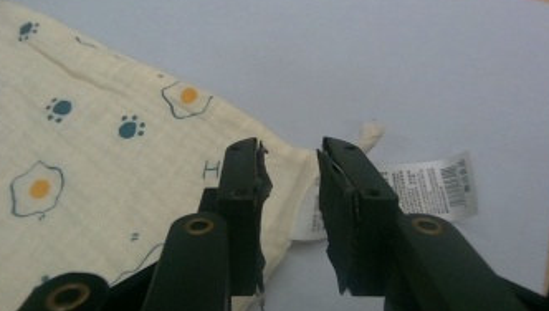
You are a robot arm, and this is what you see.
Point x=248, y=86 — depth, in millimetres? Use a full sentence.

The z-distance from the camera to point x=248, y=86 is 207mm.

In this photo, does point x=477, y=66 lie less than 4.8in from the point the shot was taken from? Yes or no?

no

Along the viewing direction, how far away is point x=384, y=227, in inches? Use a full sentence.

The range from the camera to point x=384, y=227 is 3.0in.

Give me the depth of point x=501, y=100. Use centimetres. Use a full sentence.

Relative to the camera, point x=501, y=100 sits at a depth of 19.9cm.

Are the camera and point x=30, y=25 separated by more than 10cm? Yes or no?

yes

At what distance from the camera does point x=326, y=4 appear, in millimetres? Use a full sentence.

The distance from the camera to point x=326, y=4 is 240mm.

